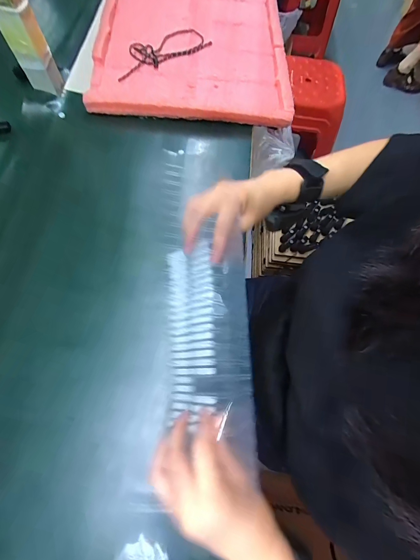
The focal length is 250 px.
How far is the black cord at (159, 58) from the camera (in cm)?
50.5
